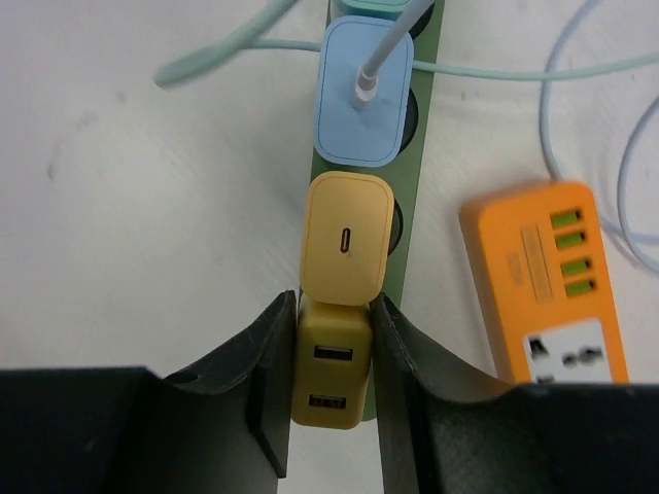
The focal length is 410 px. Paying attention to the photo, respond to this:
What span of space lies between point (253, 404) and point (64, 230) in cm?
20.0

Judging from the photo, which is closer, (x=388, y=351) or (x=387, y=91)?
(x=388, y=351)

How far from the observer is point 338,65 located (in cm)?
11.5

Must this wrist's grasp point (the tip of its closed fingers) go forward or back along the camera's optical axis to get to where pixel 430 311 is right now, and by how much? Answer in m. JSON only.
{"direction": "forward", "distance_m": 0.058}

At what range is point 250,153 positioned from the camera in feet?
0.648

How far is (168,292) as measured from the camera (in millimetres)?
214

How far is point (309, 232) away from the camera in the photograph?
0.405ft

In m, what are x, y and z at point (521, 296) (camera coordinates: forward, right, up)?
(0.173, 0.079, -0.019)

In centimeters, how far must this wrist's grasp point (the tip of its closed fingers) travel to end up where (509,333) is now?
8.3

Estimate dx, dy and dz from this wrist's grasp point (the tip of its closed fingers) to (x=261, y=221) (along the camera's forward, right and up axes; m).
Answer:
(0.054, -0.037, 0.034)

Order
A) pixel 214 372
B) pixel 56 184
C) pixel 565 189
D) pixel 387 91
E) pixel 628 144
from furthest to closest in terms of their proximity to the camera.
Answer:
pixel 56 184 > pixel 628 144 > pixel 565 189 > pixel 387 91 > pixel 214 372

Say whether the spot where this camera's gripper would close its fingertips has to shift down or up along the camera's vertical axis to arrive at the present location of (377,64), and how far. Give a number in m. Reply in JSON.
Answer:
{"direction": "up", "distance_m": 0.065}

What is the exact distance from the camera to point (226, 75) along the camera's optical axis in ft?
0.627

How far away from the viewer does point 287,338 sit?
0.102 meters

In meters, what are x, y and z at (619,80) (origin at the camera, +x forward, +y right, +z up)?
(0.182, 0.128, 0.078)

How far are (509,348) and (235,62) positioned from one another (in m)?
0.181

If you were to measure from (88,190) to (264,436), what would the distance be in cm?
18.8

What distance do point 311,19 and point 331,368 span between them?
0.155m

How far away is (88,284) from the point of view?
0.216m

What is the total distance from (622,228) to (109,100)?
0.258m

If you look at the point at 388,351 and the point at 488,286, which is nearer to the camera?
the point at 388,351

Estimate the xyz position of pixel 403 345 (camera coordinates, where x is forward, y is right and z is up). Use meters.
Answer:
(0.094, 0.015, -0.021)

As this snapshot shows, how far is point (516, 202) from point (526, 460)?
15.4 centimetres

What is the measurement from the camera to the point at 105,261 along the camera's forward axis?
0.699 feet

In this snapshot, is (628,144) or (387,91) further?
(628,144)

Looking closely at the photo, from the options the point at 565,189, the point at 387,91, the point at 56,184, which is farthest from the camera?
the point at 56,184

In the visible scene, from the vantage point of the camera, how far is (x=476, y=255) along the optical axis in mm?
185
